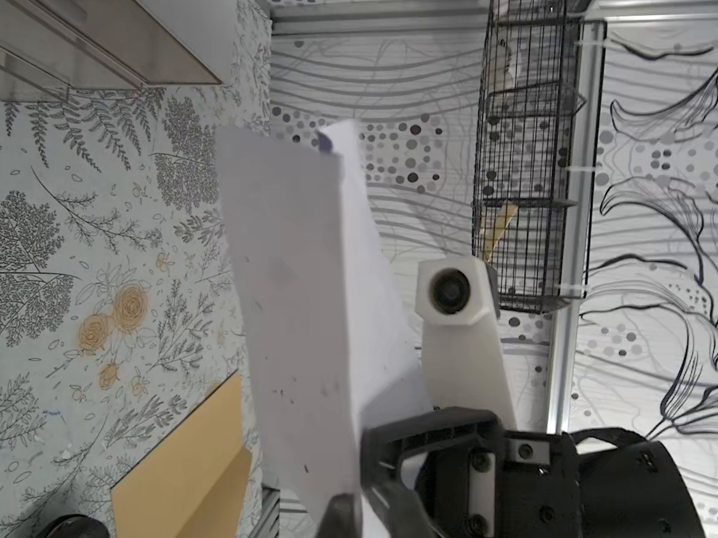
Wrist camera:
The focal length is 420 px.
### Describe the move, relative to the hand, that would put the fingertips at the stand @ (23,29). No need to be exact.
15 cm to the left, 9 cm up, 14 cm forward

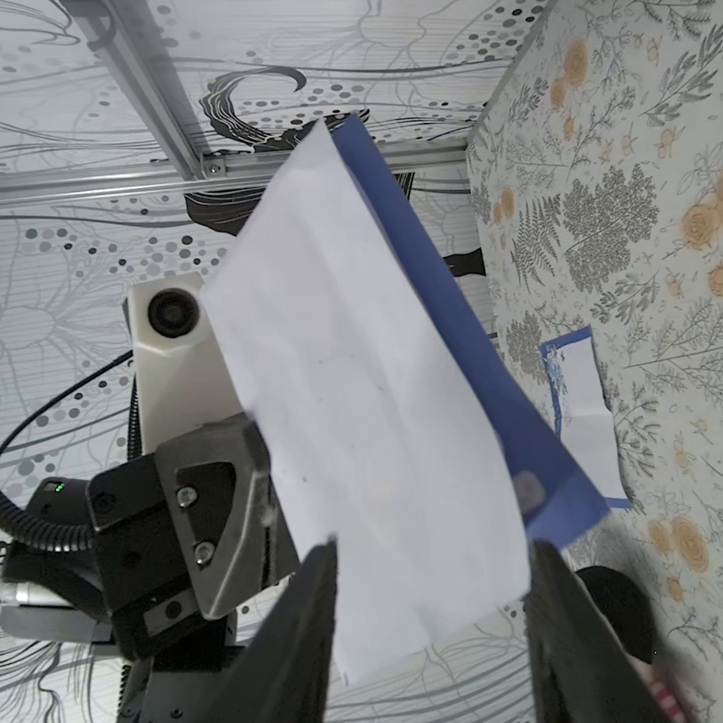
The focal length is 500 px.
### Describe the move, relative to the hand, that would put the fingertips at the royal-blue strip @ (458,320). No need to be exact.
1 cm to the right, 3 cm up, 4 cm forward

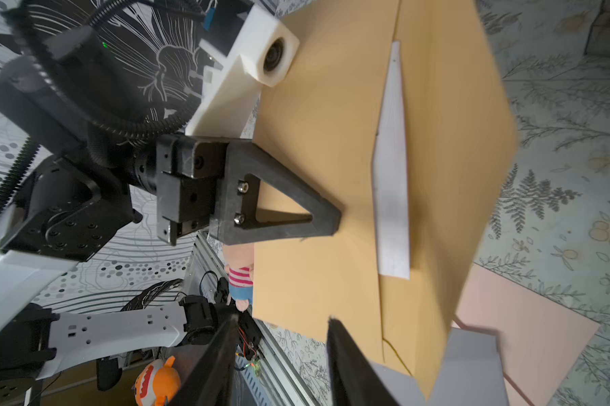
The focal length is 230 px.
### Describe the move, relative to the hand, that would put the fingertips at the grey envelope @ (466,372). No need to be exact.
20 cm to the right, 18 cm down, 8 cm forward

